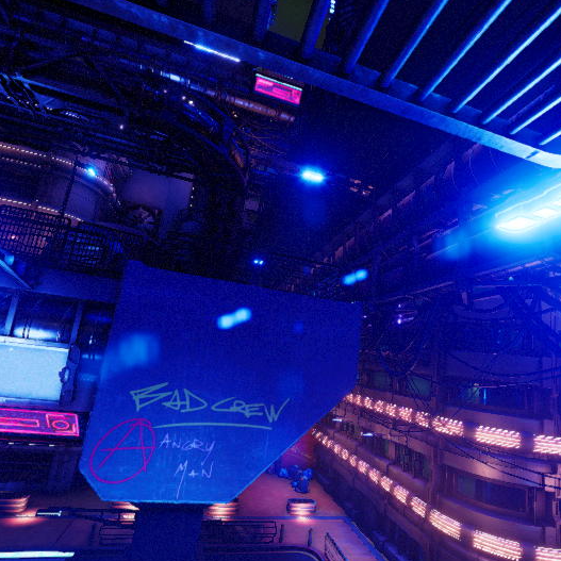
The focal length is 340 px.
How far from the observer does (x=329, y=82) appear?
1398 millimetres

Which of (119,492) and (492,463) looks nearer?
(119,492)

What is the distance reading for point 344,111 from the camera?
1065 cm

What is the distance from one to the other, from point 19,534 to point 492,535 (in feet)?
82.4

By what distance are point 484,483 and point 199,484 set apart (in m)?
15.1

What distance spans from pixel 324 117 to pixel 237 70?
41.2m

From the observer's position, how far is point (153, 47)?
4358 cm

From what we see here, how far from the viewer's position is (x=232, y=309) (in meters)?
10.3

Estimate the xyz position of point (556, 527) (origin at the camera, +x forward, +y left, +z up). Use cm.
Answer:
(1423, -1262, -1130)

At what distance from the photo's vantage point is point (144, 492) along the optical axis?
883 cm

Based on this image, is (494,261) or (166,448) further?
(166,448)

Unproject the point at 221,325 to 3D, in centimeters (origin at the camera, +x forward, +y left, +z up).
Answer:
(1012, 168, -134)

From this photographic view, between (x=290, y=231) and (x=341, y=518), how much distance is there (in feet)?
73.5

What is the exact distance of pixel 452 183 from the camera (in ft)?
33.5

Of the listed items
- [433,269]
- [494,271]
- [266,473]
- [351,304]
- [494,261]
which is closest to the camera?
[494,261]

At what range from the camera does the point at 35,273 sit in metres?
9.33

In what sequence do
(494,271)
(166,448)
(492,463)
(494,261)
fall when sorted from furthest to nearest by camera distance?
1. (492,463)
2. (166,448)
3. (494,271)
4. (494,261)

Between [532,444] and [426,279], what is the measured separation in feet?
35.9

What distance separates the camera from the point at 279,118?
47375 millimetres

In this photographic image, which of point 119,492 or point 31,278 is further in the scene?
point 31,278

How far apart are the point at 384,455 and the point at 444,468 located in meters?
6.72

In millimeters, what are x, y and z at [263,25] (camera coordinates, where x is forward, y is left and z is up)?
(1251, 54, 899)

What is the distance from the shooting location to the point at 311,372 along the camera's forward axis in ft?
34.1
